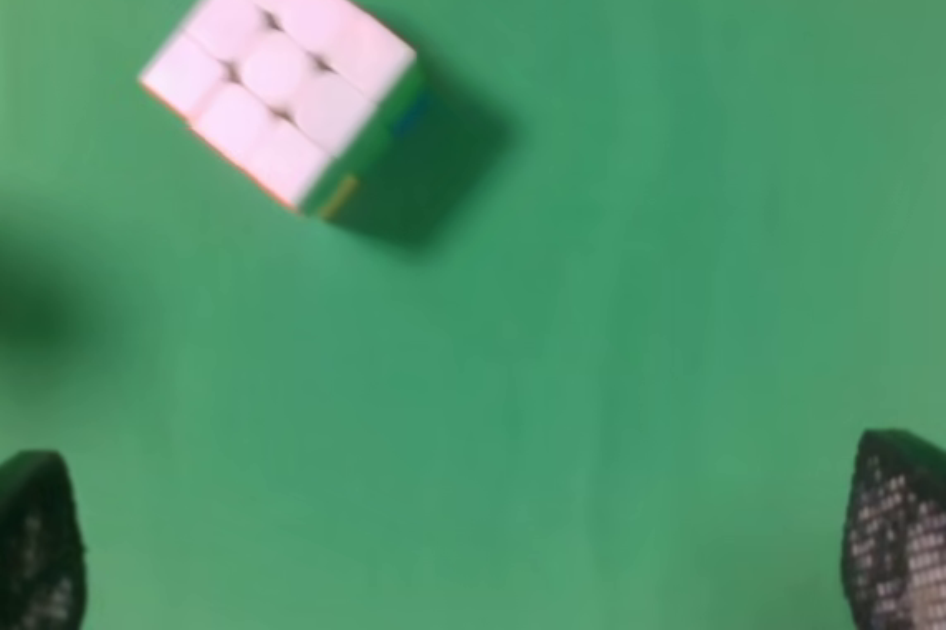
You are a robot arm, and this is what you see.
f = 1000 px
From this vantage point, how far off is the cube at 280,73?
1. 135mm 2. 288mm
2.
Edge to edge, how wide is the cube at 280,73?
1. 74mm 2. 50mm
1.
